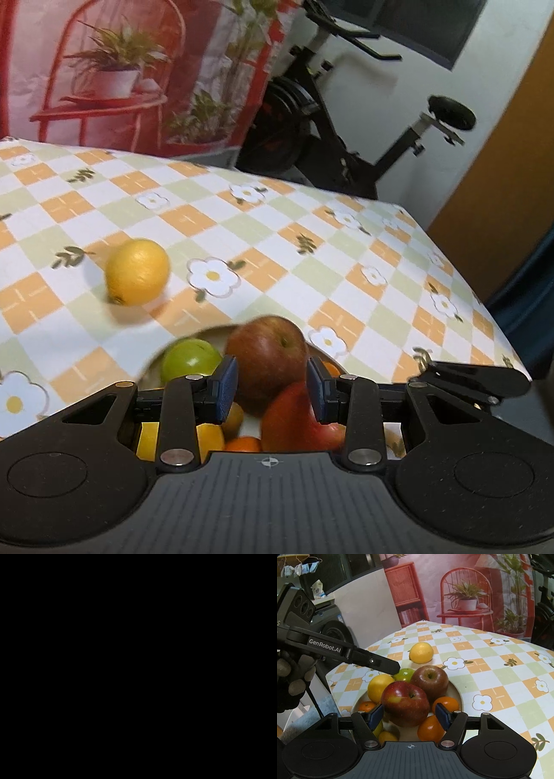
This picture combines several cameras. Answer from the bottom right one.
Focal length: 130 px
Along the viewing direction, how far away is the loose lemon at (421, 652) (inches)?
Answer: about 12.3 inches
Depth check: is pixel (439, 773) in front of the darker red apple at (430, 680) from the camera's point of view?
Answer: yes
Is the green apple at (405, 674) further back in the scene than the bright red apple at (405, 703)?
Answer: yes
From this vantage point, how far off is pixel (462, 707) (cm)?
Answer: about 17.4 centimeters
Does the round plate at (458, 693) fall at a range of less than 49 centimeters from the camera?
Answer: yes
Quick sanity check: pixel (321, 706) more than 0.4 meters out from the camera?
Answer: no
